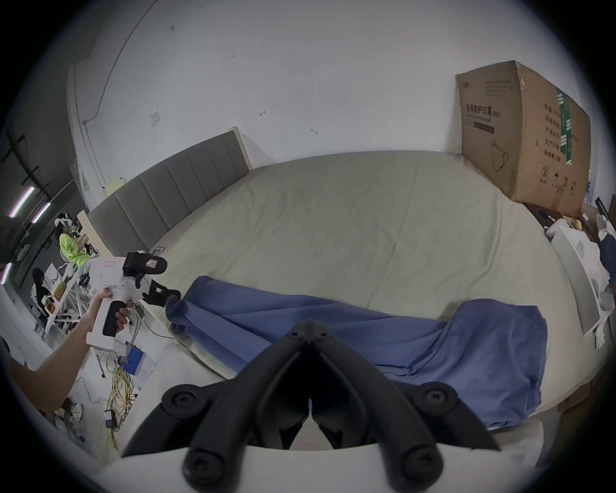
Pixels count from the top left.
Operator: For this photo, is the point at (260, 185) or the point at (289, 259) closer to the camera?
Robot: point at (289, 259)
Operator: the point at (217, 141) or the point at (451, 315) nearer to camera
Robot: point at (451, 315)
Operator: farther from camera: the point at (450, 187) or the point at (285, 173)?
Robot: point at (285, 173)
Operator: Work out how far the point at (312, 179) is from the camera's viewpoint. I need it in millimeters. Leave out the unit.
Robot: 746
Operator: Let me check the distance from the point at (450, 187) to the point at (285, 173). I need it in millimeters. Leave out the unit.
Robot: 782
